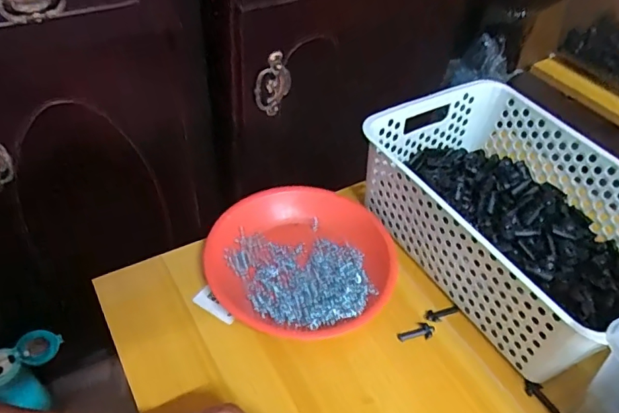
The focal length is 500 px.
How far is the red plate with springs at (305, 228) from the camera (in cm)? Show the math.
Edges: (202, 263), (398, 263)
True size ≈ 20.6 cm
Apparent size = 398 − 202 = 196 px
Distance from the camera = focal length × true size ÷ apparent size = 500 × 20.6 ÷ 196 = 52.6 cm
